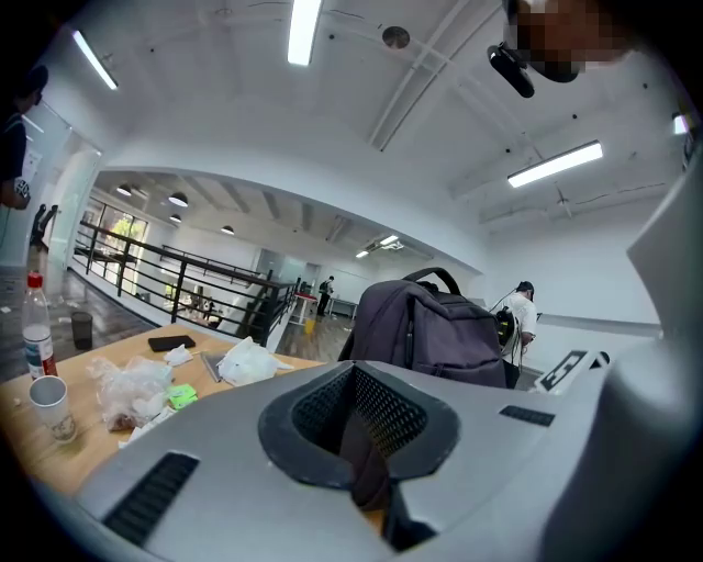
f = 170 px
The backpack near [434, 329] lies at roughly 0.7 ft from the camera.
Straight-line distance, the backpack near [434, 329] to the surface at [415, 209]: 8.7 ft.
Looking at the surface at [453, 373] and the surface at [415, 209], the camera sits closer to the surface at [453, 373].
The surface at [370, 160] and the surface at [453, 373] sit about 9.2 ft from each other.
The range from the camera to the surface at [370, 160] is 7.2 ft.
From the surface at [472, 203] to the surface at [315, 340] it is 13.3 ft.
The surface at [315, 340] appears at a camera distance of 10.2 ft.
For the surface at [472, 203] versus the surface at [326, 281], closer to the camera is the surface at [472, 203].
